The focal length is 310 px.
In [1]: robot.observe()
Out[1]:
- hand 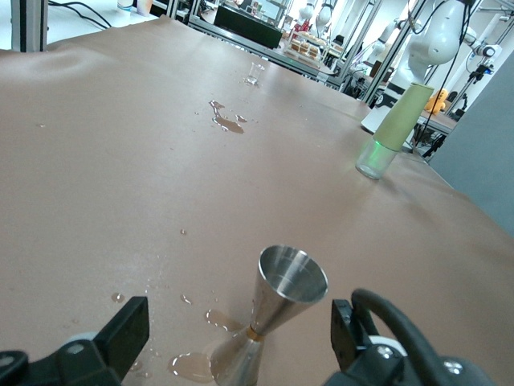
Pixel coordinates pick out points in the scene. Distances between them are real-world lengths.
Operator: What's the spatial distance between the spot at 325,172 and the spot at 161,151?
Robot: About 35.4 cm.
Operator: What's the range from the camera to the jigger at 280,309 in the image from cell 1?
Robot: About 18.7 cm.
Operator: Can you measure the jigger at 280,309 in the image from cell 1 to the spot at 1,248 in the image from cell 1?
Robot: About 24.3 cm.
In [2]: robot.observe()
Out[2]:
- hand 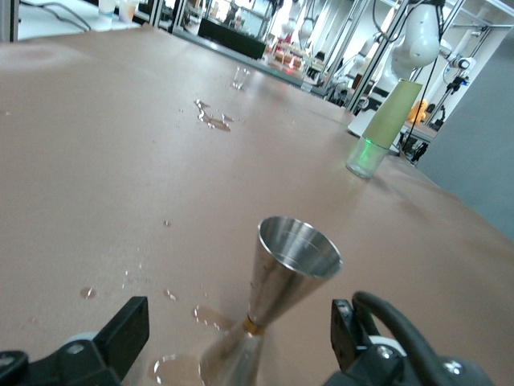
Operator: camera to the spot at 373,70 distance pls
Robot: About 173.9 cm.
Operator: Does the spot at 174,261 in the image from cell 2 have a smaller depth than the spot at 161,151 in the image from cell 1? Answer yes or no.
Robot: Yes.
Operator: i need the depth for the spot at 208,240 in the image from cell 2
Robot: About 32.6 cm.
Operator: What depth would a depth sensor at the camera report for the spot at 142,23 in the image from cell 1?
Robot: About 124.1 cm.
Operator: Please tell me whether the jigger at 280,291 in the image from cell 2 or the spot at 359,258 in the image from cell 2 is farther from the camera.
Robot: The spot at 359,258 in the image from cell 2.
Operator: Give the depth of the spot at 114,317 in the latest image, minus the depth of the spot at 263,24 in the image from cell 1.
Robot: -209.0 cm.
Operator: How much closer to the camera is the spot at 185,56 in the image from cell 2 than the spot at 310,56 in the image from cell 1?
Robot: 128.6 cm.
